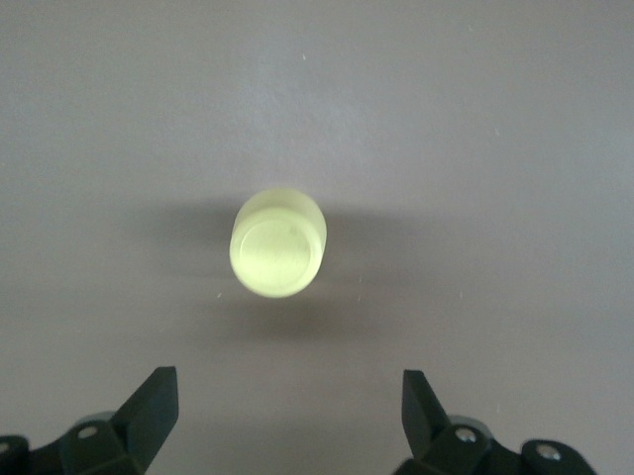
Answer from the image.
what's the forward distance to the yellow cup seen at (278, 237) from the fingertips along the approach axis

7.4 cm forward.

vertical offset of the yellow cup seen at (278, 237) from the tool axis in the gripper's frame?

5.2 cm up.

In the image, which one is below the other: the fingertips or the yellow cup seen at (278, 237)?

The fingertips.

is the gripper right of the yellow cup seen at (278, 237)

yes

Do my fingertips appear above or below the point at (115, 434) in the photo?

Above.

